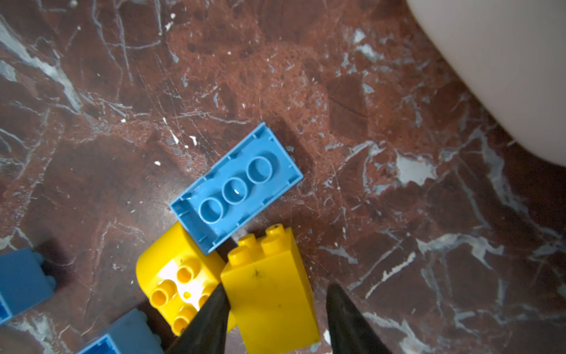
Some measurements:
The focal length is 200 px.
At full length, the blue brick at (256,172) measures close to 64 millimeters.
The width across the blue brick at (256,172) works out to 32 millimeters.
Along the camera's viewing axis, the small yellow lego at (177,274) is 99 millimeters out.
